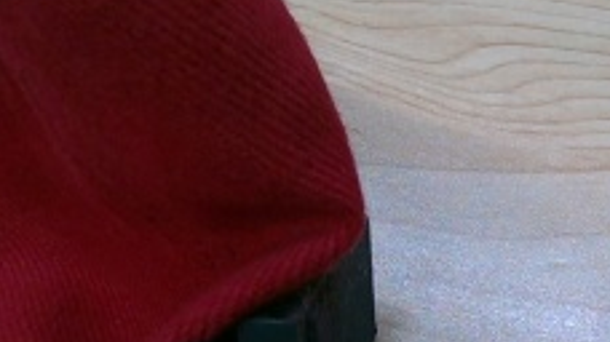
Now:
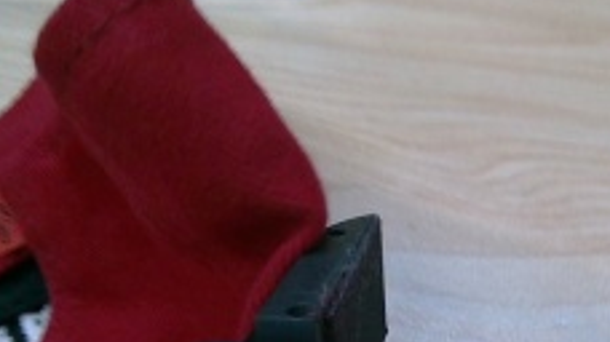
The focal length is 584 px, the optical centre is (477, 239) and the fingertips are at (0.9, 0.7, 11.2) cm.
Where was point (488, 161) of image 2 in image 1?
[458, 48]
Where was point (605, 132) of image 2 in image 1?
out of view
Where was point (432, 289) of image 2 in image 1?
[384, 214]
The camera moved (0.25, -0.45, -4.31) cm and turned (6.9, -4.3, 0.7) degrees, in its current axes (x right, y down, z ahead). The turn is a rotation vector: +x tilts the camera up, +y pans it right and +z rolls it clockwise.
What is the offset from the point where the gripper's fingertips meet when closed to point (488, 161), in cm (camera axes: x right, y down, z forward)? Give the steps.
In image 1: (458, 48)
Lens distortion: small
With the camera's turn undone = (458, 48) rotated by (-6.9, 4.3, -0.7) degrees = (500, 123)
Parallax in y = 123 - 161 = -38 px
Pixels from centre = 123 - 239 = -116 px
Depth = (focal length * move down - pixels from centre * move ahead) / parallax = (584 * (-0.45) - (-116) * (-4.31)) / (-38) = (-262.8 - 499.96) / (-38) = -762.76 / (-38) = 20.1 cm
Right of the camera = (x - centre x) * depth / focal length = (488 - 477) * 20.1 / 584 = 0.4 cm
Down from the camera = (y - centre y) * depth / focal length = (161 - 239) * 20.1 / 584 = -2.7 cm
Offset = (right, down, depth) - fingertips = (0.4, -2.7, 20.1) - (0.9, 0.7, 11.2) = (-0.5, -3.4, 8.9) cm
Between the fingers? no
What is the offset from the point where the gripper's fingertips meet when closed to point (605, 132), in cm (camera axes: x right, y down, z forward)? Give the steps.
In image 1: out of view, so can't triangulate
Depth ~ 20.0 cm
Right of the camera = (x - centre x) * depth / focal length = (605 - 477) * 20.0 / 584 = 4.4 cm
Down from the camera = (y - centre y) * depth / focal length = (132 - 239) * 20.0 / 584 = -3.7 cm
Offset = (right, down, depth) - fingertips = (4.4, -3.7, 20.0) - (0.9, 0.7, 11.2) = (3.5, -4.4, 8.8) cm
Between the fingers? no
